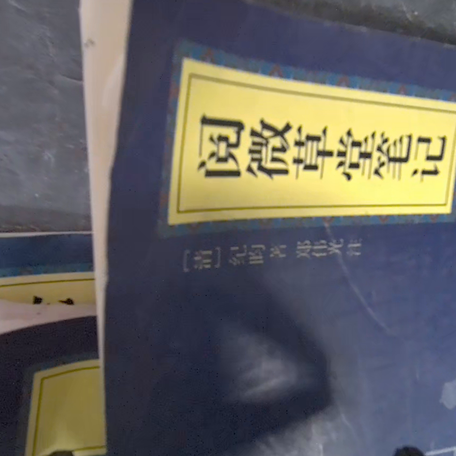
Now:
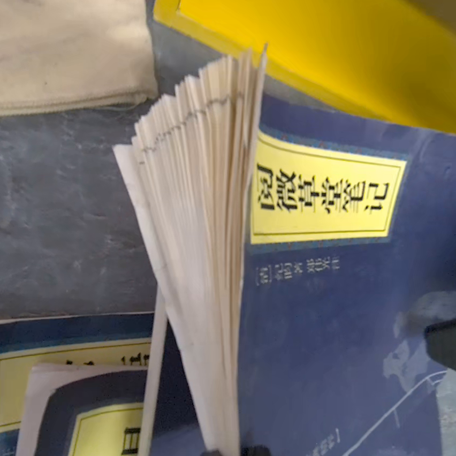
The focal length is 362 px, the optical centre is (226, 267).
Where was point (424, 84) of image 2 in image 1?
out of view
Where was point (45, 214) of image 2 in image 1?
out of view
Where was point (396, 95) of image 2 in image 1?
out of view
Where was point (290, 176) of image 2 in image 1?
moved
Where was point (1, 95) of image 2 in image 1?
out of view
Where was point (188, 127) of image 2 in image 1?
moved
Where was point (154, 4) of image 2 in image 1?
out of view
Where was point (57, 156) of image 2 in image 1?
out of view
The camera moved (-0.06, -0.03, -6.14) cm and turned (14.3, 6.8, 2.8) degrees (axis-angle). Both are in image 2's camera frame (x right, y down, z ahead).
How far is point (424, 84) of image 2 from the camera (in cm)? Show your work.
Match in image 1: out of view, so can't triangulate
Estimated depth ≈ 27.8 cm
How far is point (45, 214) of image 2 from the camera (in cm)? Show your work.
Match in image 1: out of view, so can't triangulate
Estimated depth ≈ 17.7 cm
